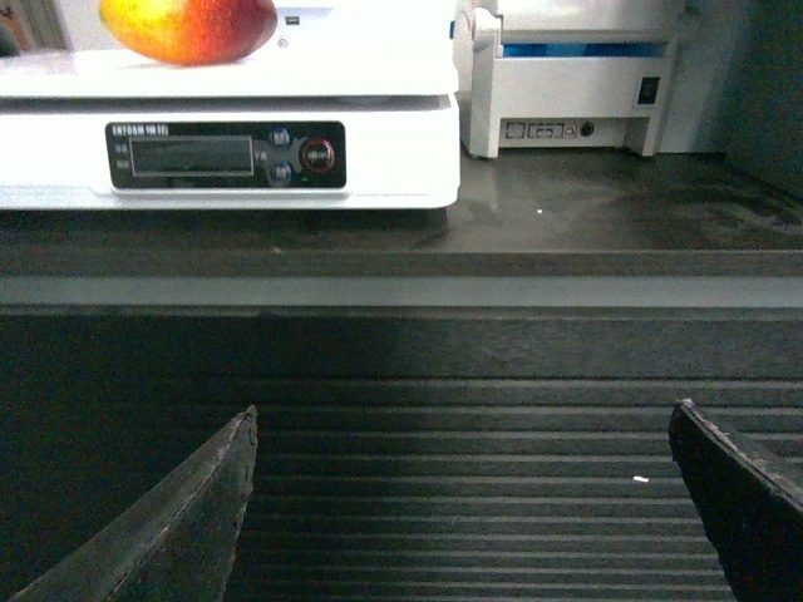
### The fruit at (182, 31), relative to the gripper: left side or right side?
Left

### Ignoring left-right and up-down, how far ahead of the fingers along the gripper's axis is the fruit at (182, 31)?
11 inches

